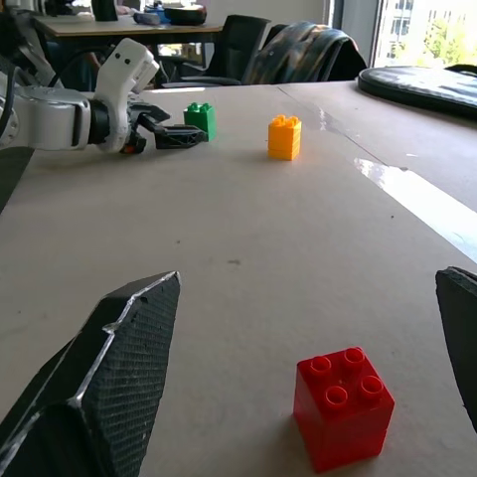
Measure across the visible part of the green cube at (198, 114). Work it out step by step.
True span ~ 4.6 cm
Endpoints: (188, 107), (216, 127)
Span in pixels = sqrt((216 - 188)**2 + (127 - 107)**2) = 34 px
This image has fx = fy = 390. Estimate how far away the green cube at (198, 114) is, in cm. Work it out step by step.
Distance from the camera = focal length * true span / span in pixels = 390 * 4.6 / 34 = 52.8 cm
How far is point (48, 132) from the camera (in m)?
0.389
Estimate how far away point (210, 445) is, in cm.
17.6
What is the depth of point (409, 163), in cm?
47.0
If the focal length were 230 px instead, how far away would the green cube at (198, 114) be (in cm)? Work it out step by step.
Distance from the camera = focal length * true span / span in pixels = 230 * 4.6 / 34 = 31.1 cm
